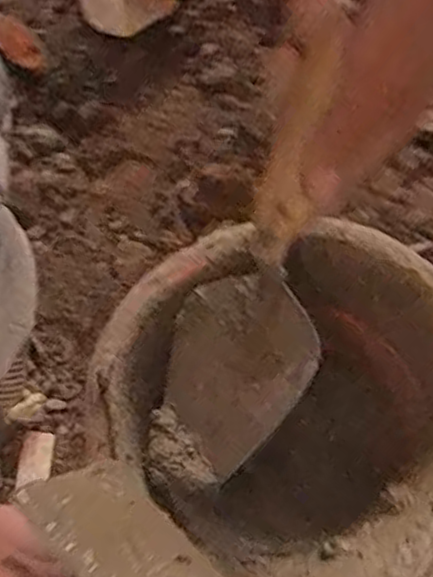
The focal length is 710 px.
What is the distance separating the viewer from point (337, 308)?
1.731 feet

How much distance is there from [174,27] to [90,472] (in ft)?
1.597

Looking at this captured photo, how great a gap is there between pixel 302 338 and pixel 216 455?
95 mm

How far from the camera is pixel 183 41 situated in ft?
2.348

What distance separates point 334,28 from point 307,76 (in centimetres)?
2.4

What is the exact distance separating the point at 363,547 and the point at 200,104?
43.3cm

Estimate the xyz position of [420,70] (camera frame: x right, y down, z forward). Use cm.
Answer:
(9.3, -9.7, 35.5)

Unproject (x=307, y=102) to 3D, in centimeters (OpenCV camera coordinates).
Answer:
(4.4, -8.9, 37.6)

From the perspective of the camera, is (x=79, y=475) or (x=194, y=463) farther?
(x=194, y=463)

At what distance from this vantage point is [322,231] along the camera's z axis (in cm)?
48.5

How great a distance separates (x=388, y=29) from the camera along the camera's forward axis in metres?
0.357

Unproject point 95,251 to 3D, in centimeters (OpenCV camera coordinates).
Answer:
(-10.8, -3.0, 64.3)

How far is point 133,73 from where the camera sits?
2.343 ft

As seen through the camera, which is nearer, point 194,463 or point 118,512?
point 118,512

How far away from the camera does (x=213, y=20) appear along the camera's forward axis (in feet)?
2.380

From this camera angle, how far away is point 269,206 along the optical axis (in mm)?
396

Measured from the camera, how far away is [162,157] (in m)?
0.671

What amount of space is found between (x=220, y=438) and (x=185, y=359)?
0.186 ft

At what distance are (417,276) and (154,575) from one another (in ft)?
0.855

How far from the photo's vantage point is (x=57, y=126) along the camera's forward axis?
0.690 m
